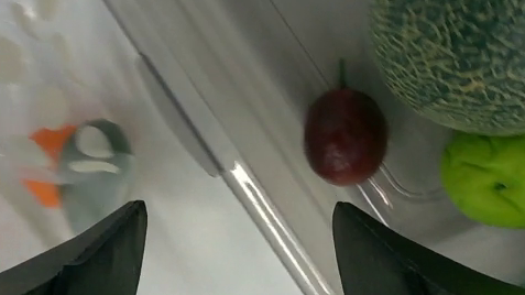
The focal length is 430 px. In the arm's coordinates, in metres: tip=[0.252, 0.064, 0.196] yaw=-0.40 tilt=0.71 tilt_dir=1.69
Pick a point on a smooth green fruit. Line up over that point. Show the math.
Smooth green fruit: at (506, 182)
Going straight down, the gripper lands at: (325, 135)
Offset right in the picture ~ 0.101 m
Offset up in the picture ~ -0.015 m
Picture right, in the arm's axes = (cos(yaw), sin(yaw)) = (cos(-0.40), sin(-0.40)) = (0.921, -0.389)
Picture up, in the arm's axes = (-sin(yaw), cos(yaw)) = (0.389, 0.921)
Move = offset right * picture right + offset up * picture up = 0.101 * (0.921, -0.389) + (-0.015) * (0.389, 0.921) = (0.087, -0.053) m
New position = tip + move = (0.252, 0.064) + (0.087, -0.053) = (0.339, 0.011) m
Distance to move = sqrt(0.087**2 + (-0.053)**2) = 0.102 m
Lined up before the move (within 0.02 m)? 0.102 >= 0.02, so no
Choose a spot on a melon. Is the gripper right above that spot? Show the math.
Melon: at (482, 8)
Going straight down, the gripper lands at: (325, 135)
Offset right in the picture ~ 0.073 m
Offset up in the picture ~ 0.070 m
Picture right, in the arm's axes = (cos(yaw), sin(yaw)) = (cos(-0.40), sin(-0.40)) = (0.921, -0.389)
Picture up, in the arm's axes = (-sin(yaw), cos(yaw)) = (0.389, 0.921)
Move = offset right * picture right + offset up * picture up = 0.073 * (0.921, -0.389) + 0.070 * (0.389, 0.921) = (0.094, 0.036) m
New position = tip + move = (0.252, 0.064) + (0.094, 0.036) = (0.346, 0.100) m
Distance to move = sqrt(0.094**2 + 0.036**2) = 0.101 m
Lined up (within 0.02 m)? 0.101 >= 0.02, so no
